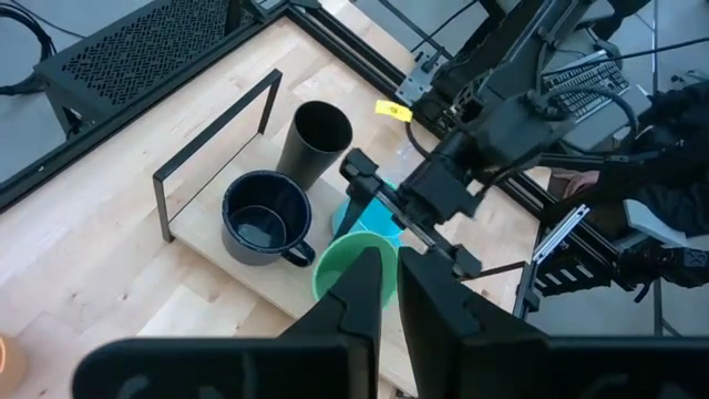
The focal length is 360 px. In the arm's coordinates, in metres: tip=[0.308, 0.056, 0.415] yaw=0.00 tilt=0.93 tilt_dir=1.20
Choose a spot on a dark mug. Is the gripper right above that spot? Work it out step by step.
Dark mug: pixel (267, 215)
Spot straight below the gripper: (218, 365)
Error right in the picture ≈ 0.026 m
Error up in the picture ≈ 0.188 m
Picture right, in the arm's axes = (cos(yaw), sin(yaw)) = (cos(0.00), sin(0.00)) = (1.000, 0.000)
Picture up, in the arm's axes = (-sin(yaw), cos(yaw)) = (0.000, 1.000)
Move = error right × picture right + error up × picture up = 0.026 × (1.000, 0.000) + 0.188 × (0.000, 1.000) = (0.026, 0.188) m
Target = tip + move = (0.308, 0.056) + (0.026, 0.188) = (0.334, 0.244) m
Length of the move = √(0.026² + 0.188²) = 0.190 m
Lined up (within 0.02 m)? 0.190 ≥ 0.02, so no
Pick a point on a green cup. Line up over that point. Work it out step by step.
Green cup: pixel (343, 251)
Spot straight below the gripper: (218, 365)
Error right in the picture ≈ 0.082 m
Error up in the picture ≈ 0.097 m
Picture right, in the arm's axes = (cos(yaw), sin(yaw)) = (cos(0.00), sin(0.00)) = (1.000, 0.000)
Picture up, in the arm's axes = (-sin(yaw), cos(yaw)) = (0.000, 1.000)
Move = error right × picture right + error up × picture up = 0.082 × (1.000, 0.000) + 0.097 × (0.000, 1.000) = (0.082, 0.097) m
Target = tip + move = (0.308, 0.056) + (0.082, 0.097) = (0.390, 0.153) m
Length of the move = √(0.082² + 0.097²) = 0.127 m
Lined up to begin with (within 0.02 m)? 0.127 ≥ 0.02, so no
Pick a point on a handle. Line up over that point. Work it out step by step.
Handle: pixel (301, 261)
Spot straight below the gripper: (218, 365)
Error right in the picture ≈ 0.071 m
Error up in the picture ≈ 0.120 m
Picture right, in the arm's axes = (cos(yaw), sin(yaw)) = (cos(0.00), sin(0.00)) = (1.000, 0.000)
Picture up, in the arm's axes = (-sin(yaw), cos(yaw)) = (0.000, 1.000)
Move = error right × picture right + error up × picture up = 0.071 × (1.000, 0.000) + 0.120 × (0.000, 1.000) = (0.071, 0.120) m
Target = tip + move = (0.308, 0.056) + (0.071, 0.120) = (0.379, 0.176) m
Length of the move = √(0.071² + 0.120²) = 0.139 m
Lined up to begin with (within 0.02 m)? 0.139 ≥ 0.02, so no
